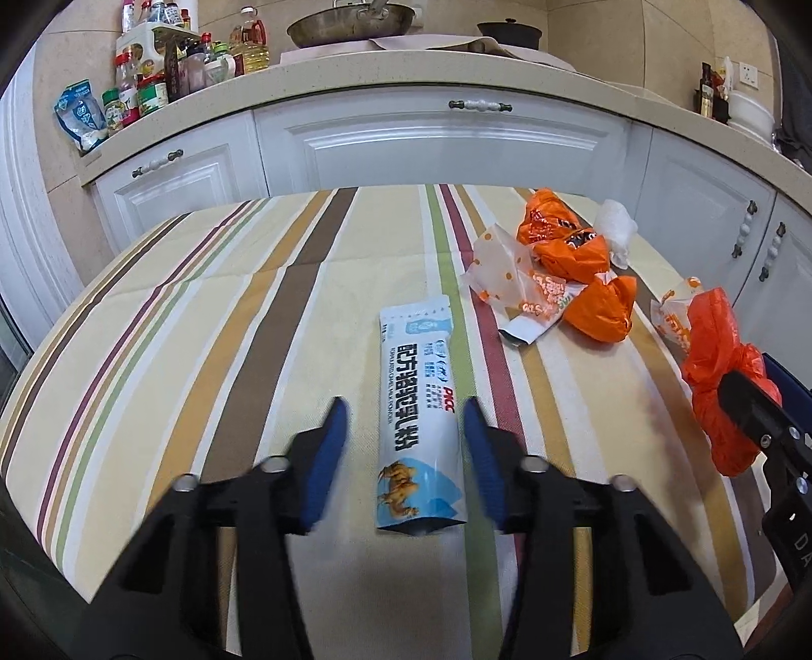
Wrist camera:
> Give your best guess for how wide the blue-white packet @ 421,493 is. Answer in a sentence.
To fit around the blue-white packet @ 421,493, the fingers should spread 1.3 inches.
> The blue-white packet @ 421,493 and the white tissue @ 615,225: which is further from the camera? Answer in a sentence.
Of the blue-white packet @ 421,493 and the white tissue @ 615,225, the one sitting further away is the white tissue.
